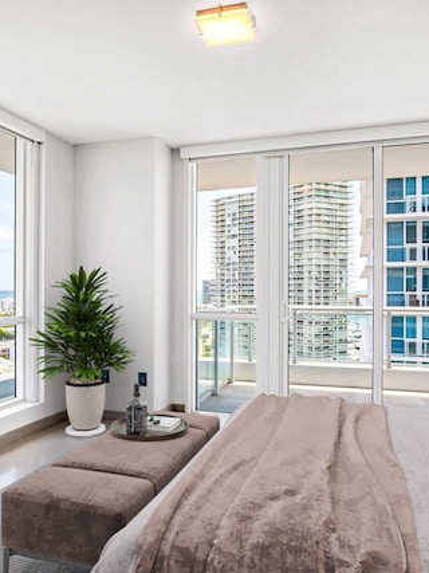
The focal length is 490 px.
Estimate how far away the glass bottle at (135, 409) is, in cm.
273.2
